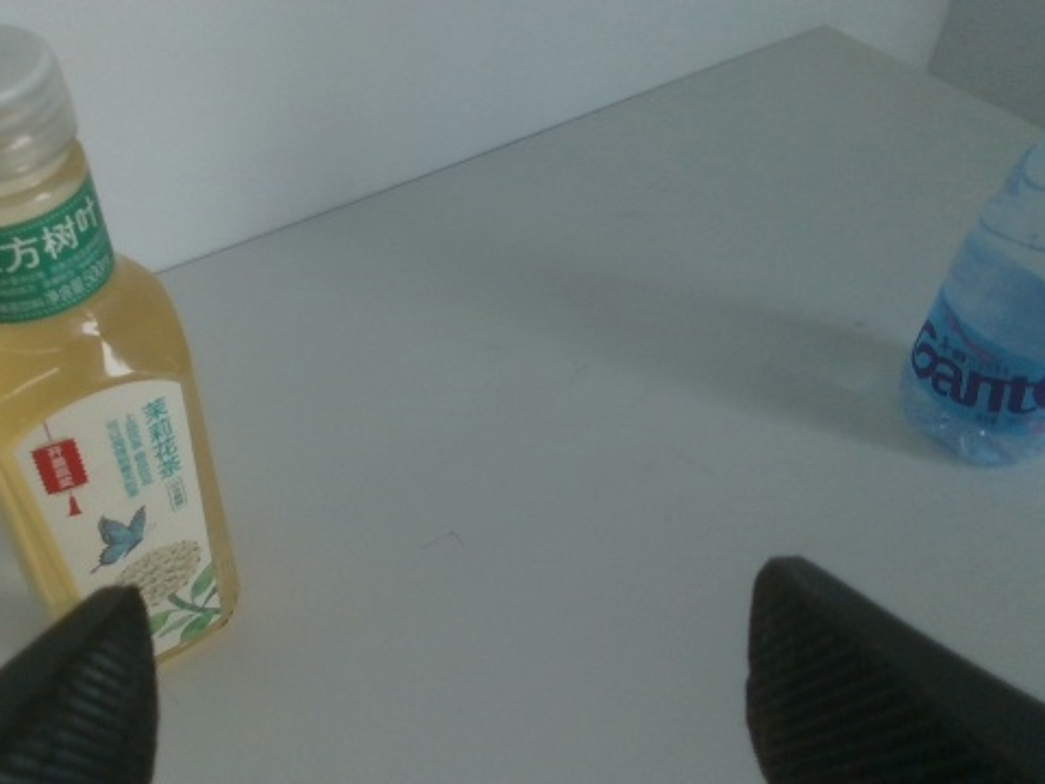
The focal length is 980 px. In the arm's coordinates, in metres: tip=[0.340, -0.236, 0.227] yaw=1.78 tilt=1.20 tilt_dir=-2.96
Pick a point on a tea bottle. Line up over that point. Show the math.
Tea bottle: pixel (79, 373)
Where the gripper would land: below the picture
Offset right in the picture ≈ -0.087 m
Offset up in the picture ≈ 0.120 m
Picture right, in the arm's axes = (cos(yaw), sin(yaw)) = (cos(1.78), sin(1.78)) = (-0.208, 0.978)
Picture up, in the arm's axes = (-sin(yaw), cos(yaw)) = (-0.978, -0.208)
Move = offset right × picture right + offset up × picture up = -0.087 × (-0.208, 0.978) + 0.120 × (-0.978, -0.208) = (-0.099, -0.110) m
New position = tip + move = (0.340, -0.236) + (-0.099, -0.110) = (0.241, -0.346) m
Length of the move = √((-0.099)² + (-0.110)²) = 0.148 m
Lined up to begin with (within 0.02 m)? 0.148 ≥ 0.02, so no
